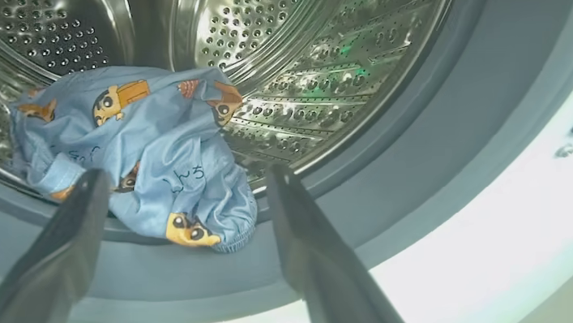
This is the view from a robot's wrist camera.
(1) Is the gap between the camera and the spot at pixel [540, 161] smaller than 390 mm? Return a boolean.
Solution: True
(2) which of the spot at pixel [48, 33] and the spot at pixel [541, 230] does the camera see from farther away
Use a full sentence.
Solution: Depth comparison of the spot at pixel [48, 33] and the spot at pixel [541, 230]: the farther is the spot at pixel [48, 33].
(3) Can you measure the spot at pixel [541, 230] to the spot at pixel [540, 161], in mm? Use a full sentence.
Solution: Measured in 3D, the distance from the spot at pixel [541, 230] to the spot at pixel [540, 161] is 56 mm.
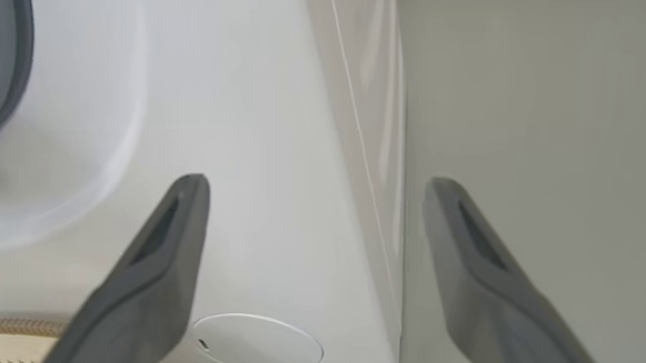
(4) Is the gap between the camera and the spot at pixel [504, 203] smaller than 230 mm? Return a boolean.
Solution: False
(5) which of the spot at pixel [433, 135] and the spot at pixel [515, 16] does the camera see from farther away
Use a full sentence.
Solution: Depth comparison of the spot at pixel [433, 135] and the spot at pixel [515, 16]: the farther is the spot at pixel [515, 16].
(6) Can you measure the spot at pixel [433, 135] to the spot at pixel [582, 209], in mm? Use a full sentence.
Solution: Measured in 3D, the distance from the spot at pixel [433, 135] to the spot at pixel [582, 209] is 176 mm.
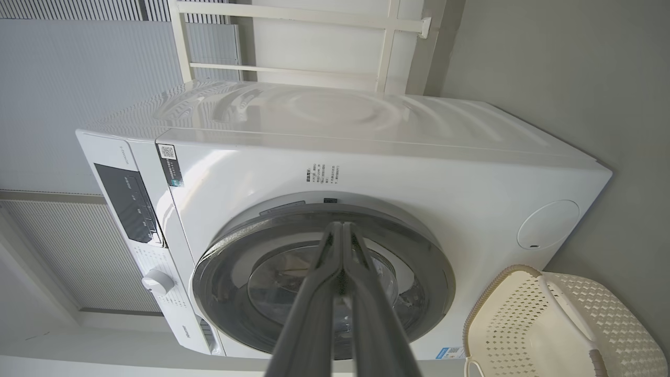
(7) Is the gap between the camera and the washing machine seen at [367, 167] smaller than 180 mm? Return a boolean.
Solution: False
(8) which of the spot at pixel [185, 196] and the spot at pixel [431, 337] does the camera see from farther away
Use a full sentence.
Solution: Depth comparison of the spot at pixel [185, 196] and the spot at pixel [431, 337]: the farther is the spot at pixel [431, 337].
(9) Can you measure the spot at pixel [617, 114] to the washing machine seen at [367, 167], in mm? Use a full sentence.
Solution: Measured in 3D, the distance from the spot at pixel [617, 114] to the washing machine seen at [367, 167] is 393 mm.
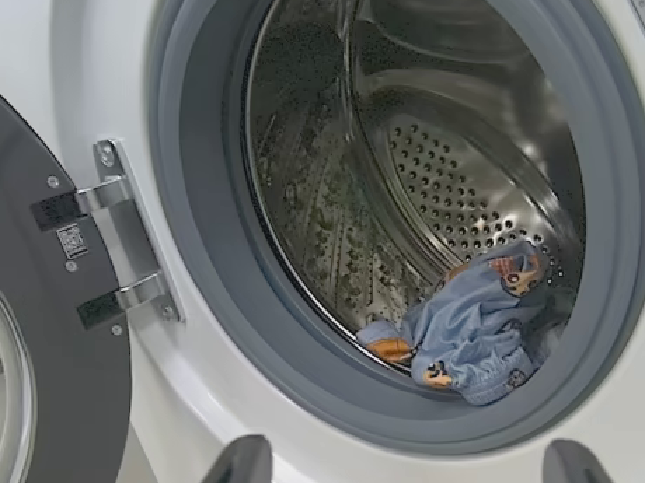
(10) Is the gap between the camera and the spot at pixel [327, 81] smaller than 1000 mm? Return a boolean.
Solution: True
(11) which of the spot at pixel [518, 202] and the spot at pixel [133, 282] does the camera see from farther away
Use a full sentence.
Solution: Depth comparison of the spot at pixel [518, 202] and the spot at pixel [133, 282]: the farther is the spot at pixel [518, 202].
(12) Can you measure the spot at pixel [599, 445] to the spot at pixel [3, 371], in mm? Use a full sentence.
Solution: Measured in 3D, the distance from the spot at pixel [599, 445] to the spot at pixel [3, 371] is 374 mm.
